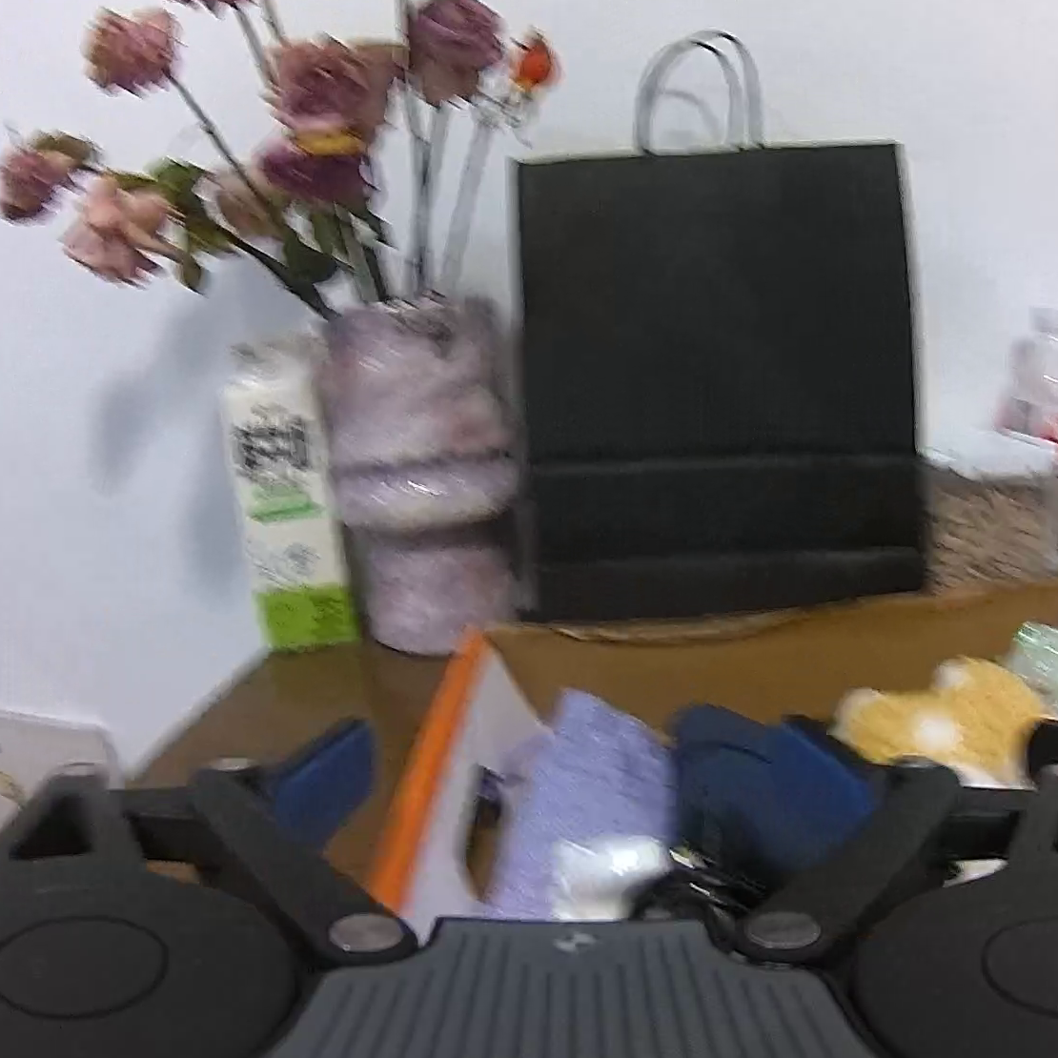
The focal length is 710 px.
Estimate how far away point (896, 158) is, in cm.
36.1
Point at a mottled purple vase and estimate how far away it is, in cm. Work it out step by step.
Pixel: (426, 477)
Endpoints: (336, 488), (515, 466)
Size in the image = √((515 − 336)² + (488 − 466)²) = 180 px
Physical size ≈ 12.4 cm
Distance = focal length × physical size ÷ size in the image = 710 × 12.4 ÷ 180 = 48.9 cm
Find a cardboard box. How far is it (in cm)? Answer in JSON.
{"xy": [770, 666], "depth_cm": 34.2}
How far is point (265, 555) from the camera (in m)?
0.501
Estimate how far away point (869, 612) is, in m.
0.332
